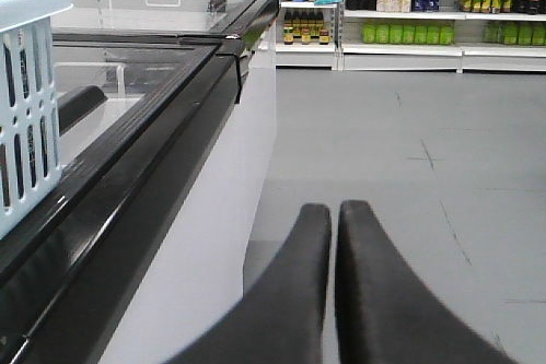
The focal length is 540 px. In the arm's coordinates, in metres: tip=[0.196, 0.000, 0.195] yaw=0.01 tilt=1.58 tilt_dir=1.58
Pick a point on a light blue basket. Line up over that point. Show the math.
Light blue basket: at (30, 164)
Where the gripper would land: (337, 237)
Gap right in the picture: about -0.199 m
Gap up in the picture: about 0.232 m
Picture right, in the arm's axes = (cos(yaw), sin(yaw)) = (cos(0.01), sin(0.01)) = (1.000, 0.010)
Picture up, in the arm's axes = (-sin(yaw), cos(yaw)) = (-0.010, 1.000)
Move = gap right * picture right + gap up * picture up = -0.199 * (1.000, 0.010) + 0.232 * (-0.010, 1.000) = (-0.201, 0.230) m
Goal = tip + move = (0.196, 0.000) + (-0.201, 0.230) = (-0.005, 0.230) m
Length of the move = sqrt((-0.201)^2 + 0.230^2) = 0.305 m
Lined up already (within 0.02 m)? 0.305 >= 0.02, so no
